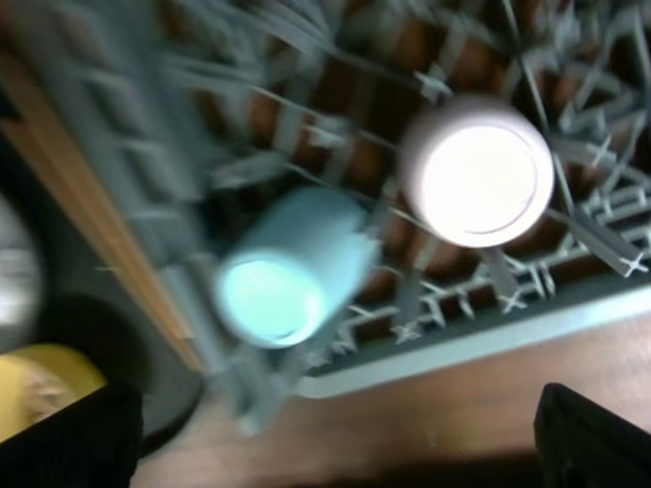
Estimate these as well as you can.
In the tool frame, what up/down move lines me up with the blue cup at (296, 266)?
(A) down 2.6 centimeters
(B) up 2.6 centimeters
A
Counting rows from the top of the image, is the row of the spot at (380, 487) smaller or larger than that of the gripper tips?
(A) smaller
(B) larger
B
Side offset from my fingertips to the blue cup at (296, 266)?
Left 2.0 centimeters
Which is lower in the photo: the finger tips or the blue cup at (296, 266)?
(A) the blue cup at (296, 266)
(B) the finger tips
B
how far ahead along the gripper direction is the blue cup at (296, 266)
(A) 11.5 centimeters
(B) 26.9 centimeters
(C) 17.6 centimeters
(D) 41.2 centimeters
A
